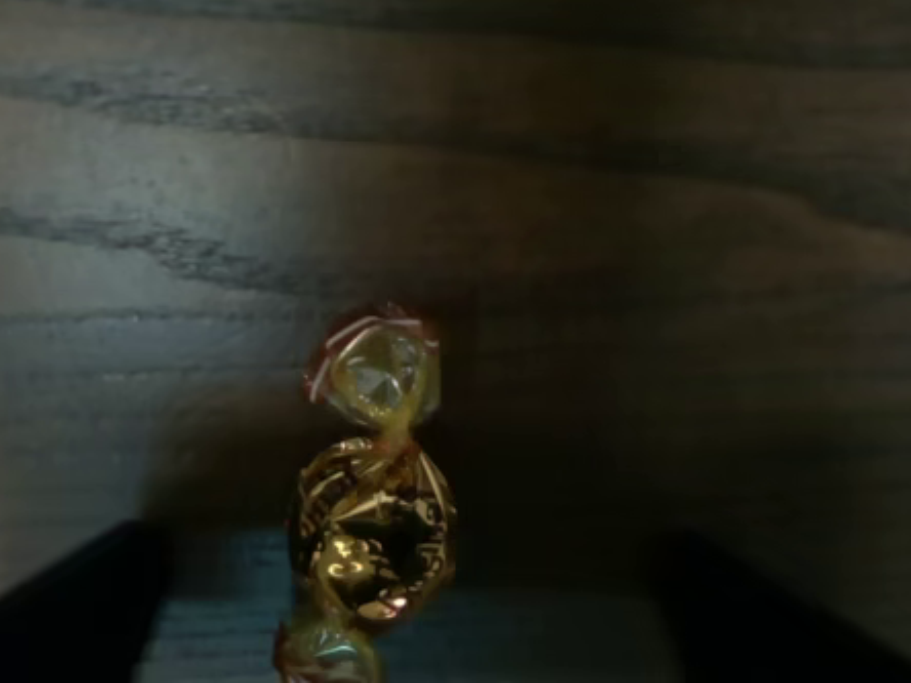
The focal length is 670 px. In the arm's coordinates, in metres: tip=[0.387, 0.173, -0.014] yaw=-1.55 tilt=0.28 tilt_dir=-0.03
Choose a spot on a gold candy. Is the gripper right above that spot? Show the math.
Gold candy: pixel (376, 499)
Going straight down, the gripper lands at: (421, 526)
Offset right in the picture ~ -0.006 m
Offset up in the picture ~ 0.012 m
Picture right, in the arm's axes = (cos(yaw), sin(yaw)) = (cos(-1.55), sin(-1.55)) = (0.021, -1.000)
Picture up, in the arm's axes = (-sin(yaw), cos(yaw)) = (1.000, 0.021)
Move = offset right * picture right + offset up * picture up = -0.006 * (0.021, -1.000) + 0.012 * (1.000, 0.021) = (0.012, 0.006) m
Target = tip + move = (0.387, 0.173) + (0.012, 0.006) = (0.399, 0.179) m
Length of the move = sqrt(0.012**2 + 0.006**2) = 0.013 m
Lined up (within 0.02 m)? 0.013 < 0.02, so yes
